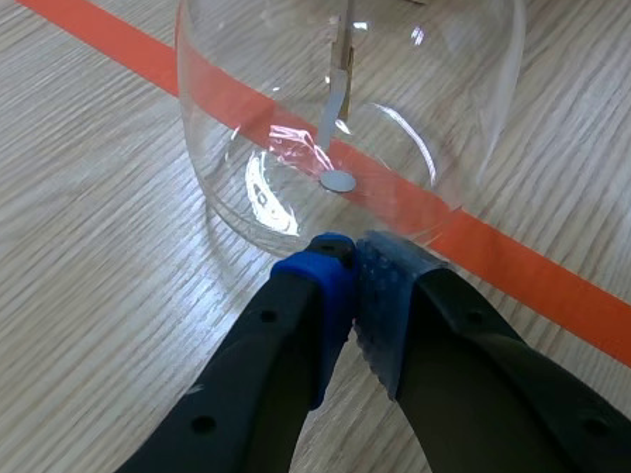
how far apart point (76, 196) and point (368, 292)
Report lengths in cm.
12.0 centimetres
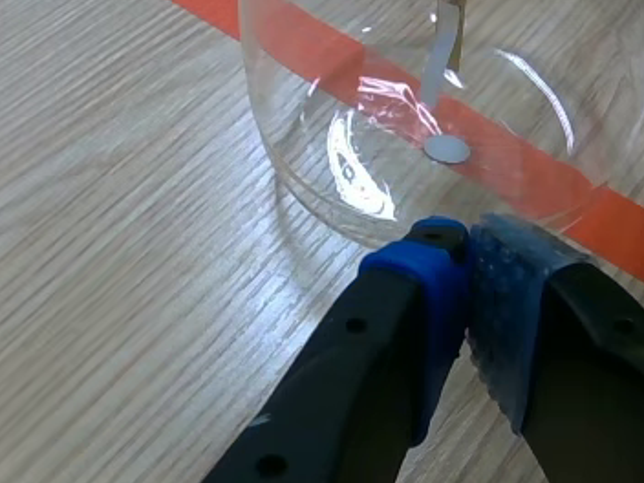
how far apart point (275, 88) and point (383, 394)
Report lengths in cm.
13.3 centimetres
